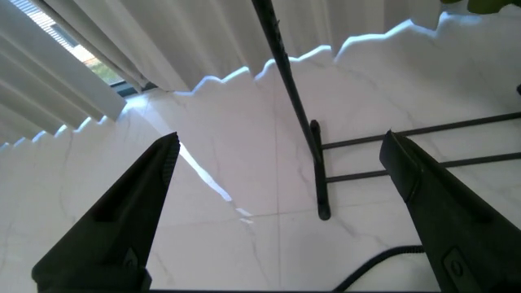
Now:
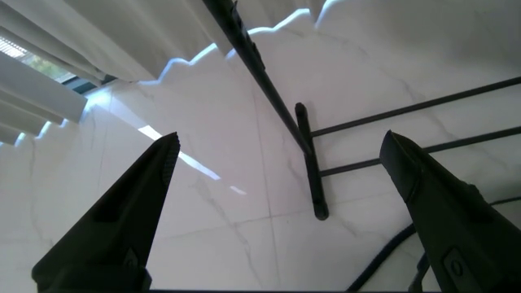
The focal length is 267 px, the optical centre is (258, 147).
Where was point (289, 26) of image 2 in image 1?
[312, 58]
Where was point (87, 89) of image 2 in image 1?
[129, 93]
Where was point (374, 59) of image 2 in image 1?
[382, 91]
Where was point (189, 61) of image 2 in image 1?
[221, 79]
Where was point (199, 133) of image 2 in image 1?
[223, 138]
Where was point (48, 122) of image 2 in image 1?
[89, 118]
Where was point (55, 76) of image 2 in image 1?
[107, 79]
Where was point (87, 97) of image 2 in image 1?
[127, 100]
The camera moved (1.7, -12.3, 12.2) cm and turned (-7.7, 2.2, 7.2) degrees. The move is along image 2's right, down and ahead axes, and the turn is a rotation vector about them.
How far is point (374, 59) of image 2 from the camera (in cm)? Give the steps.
In image 1: (382, 91)
Lens distortion: small
Without the rotation = (382, 91) rotated by (7.7, -2.2, -7.2) degrees = (364, 38)
Disparity in y = 38 − 59 = -21 px
Pixels from centre = 38 − 147 = -109 px
Depth = (focal length × move down − pixels from centre × move ahead) / disparity = (267 × (-12.3) − (-109) × 12.2) / (-21) = (-3284.1 − (-1329.8)) / (-21) = -1954.3 / (-21) = 93.1 cm
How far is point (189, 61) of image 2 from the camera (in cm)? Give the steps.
In image 1: (221, 79)
Lens distortion: small
Without the rotation = (221, 79) rotated by (7.7, -2.2, -7.2) degrees = (198, 45)
Disparity in y = 45 − 61 = -16 px
Pixels from centre = 45 − 147 = -102 px
Depth = (focal length × move down − pixels from centre × move ahead) / disparity = (267 × (-12.3) − (-102) × 12.2) / (-16) = (-3284.1 − (-1244.4)) / (-16) = -2039.7 / (-16) = 127.5 cm
